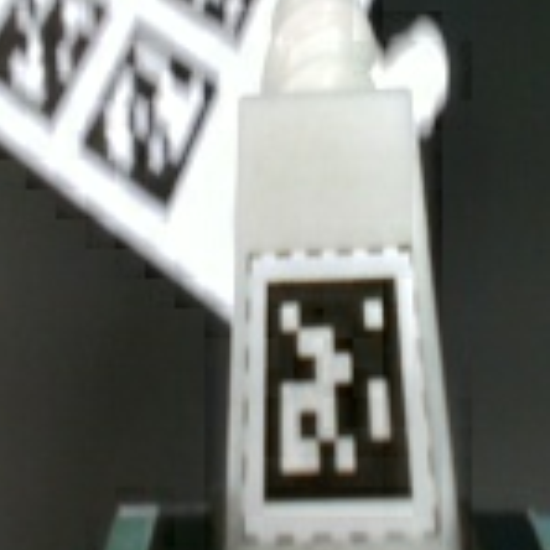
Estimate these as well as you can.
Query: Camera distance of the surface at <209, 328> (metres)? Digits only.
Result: 0.246
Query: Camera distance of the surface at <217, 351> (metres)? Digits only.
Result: 0.243
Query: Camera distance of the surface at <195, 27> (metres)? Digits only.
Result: 0.294
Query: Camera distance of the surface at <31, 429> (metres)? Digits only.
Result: 0.237
